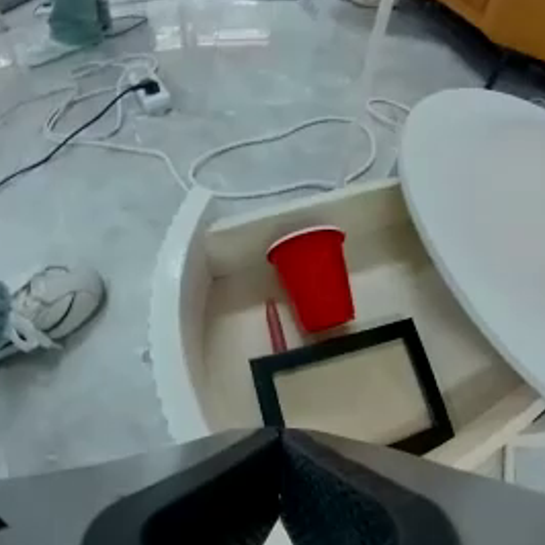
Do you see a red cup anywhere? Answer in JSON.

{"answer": true}

